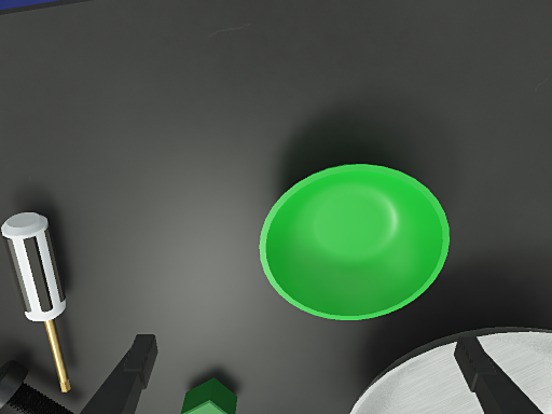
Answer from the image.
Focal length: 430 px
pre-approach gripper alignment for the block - 5.3cm to the left, 13.5cm down.
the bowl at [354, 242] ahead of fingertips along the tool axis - 9.4cm.
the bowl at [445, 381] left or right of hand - Right.
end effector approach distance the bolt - 9.1cm.
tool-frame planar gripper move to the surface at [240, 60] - 2.6cm to the left, 7.3cm up.
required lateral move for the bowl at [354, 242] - Right.
